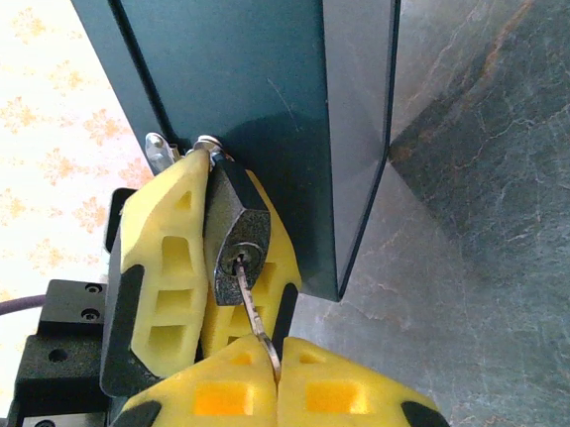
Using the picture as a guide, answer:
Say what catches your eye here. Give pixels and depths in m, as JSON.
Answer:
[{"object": "box", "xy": [256, 87], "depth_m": 0.096}, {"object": "key", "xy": [247, 293], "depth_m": 0.098}, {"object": "padlock", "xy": [233, 238], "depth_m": 0.097}]

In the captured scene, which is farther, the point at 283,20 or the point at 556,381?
the point at 556,381

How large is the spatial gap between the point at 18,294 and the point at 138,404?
0.66m

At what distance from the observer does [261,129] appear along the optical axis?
10.6cm

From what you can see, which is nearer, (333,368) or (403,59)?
(333,368)

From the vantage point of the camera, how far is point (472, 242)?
0.17 meters

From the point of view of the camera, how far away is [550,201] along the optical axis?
13.7 cm

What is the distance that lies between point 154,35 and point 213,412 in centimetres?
9.1

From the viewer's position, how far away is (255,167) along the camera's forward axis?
12.0cm

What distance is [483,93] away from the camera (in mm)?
174

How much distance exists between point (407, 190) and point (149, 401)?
195mm

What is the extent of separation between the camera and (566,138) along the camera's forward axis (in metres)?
0.13

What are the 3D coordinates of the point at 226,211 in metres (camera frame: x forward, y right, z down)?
(0.100, -0.015, -0.001)

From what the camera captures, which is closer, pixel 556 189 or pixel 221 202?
pixel 221 202

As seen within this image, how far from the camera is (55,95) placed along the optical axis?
603 millimetres

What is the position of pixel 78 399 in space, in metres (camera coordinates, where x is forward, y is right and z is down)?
(0.129, -0.070, 0.063)

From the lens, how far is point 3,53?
58.5 centimetres
